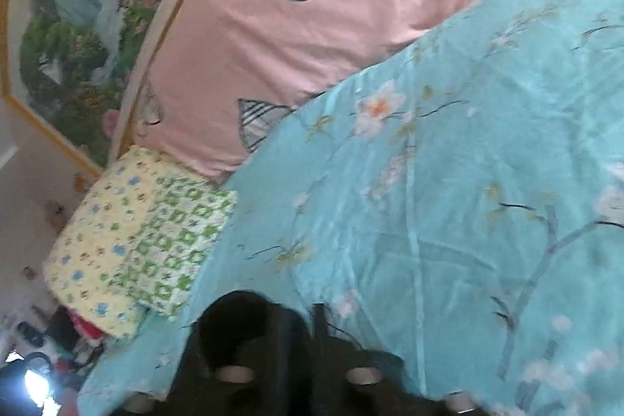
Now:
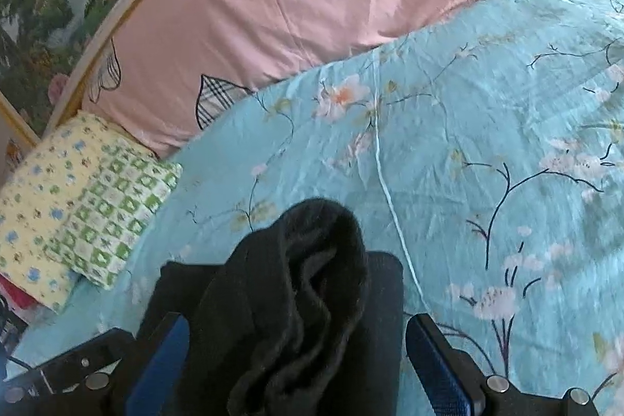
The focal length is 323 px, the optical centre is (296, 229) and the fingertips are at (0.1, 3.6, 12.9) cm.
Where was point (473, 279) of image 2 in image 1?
[482, 389]
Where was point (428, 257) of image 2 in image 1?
[441, 345]
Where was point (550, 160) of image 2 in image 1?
[608, 200]
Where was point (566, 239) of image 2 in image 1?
[614, 343]
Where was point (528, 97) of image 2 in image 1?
[580, 97]
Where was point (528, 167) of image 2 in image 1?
[580, 213]
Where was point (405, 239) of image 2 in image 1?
[425, 312]
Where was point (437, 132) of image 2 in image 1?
[472, 155]
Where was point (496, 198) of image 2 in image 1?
[533, 265]
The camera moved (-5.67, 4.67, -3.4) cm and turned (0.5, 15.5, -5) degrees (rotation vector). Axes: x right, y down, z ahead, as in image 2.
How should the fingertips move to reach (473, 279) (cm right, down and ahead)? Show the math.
Match in image 1: (482, 389)
Lens distortion: too large to triangulate
Estimated depth ≈ 15.8 cm
Right of the camera ≈ 9.8 cm
Down from the camera ≈ 2.7 cm
Offset = (right, down, depth) - fingertips = (9.8, 2.7, 15.8) - (0.1, 3.6, 12.9) = (9.7, -0.9, 2.9) cm
If I closed now, would that point be between the fingertips? no
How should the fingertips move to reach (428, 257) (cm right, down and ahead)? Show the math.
Match in image 1: (441, 345)
Lens distortion: large, but it has little effect on this depth
Without the rotation = (441, 345) rotated by (-0.5, -15.5, 5) degrees = (336, 347)
Disparity in x = 336 - 428 = -92 px
Pixels from centre = 336 - 296 = 40 px
Depth = (focal length * move right - pixels from centre * move ahead) / disparity = (323 * (-5.67) - 40 * (-3.4)) / (-92) = (-1831.41 - (-136)) / (-92) = -1695.41 / (-92) = 18.4 cm
Right of the camera ≈ 8.0 cm
Down from the camera ≈ 1.7 cm
Offset = (right, down, depth) - fingertips = (8.0, 1.7, 18.4) - (0.1, 3.6, 12.9) = (7.9, -1.9, 5.5) cm
If I closed now, would that point be between the fingertips? no
